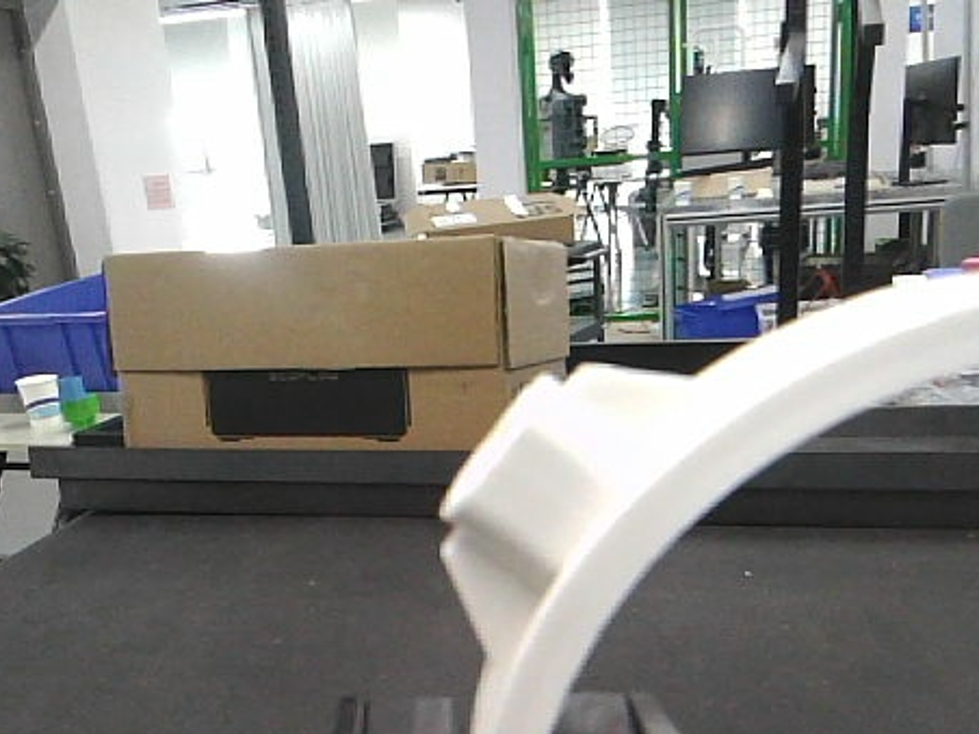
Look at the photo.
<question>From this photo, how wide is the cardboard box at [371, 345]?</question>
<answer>Approximately 211 mm.</answer>
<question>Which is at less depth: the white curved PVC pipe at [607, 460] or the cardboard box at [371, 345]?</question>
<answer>The white curved PVC pipe sits closer.</answer>
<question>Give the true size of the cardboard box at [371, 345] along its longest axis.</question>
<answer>My estimate is 501 mm.</answer>
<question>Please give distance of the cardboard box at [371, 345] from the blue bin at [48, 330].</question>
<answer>Just about 965 mm.</answer>
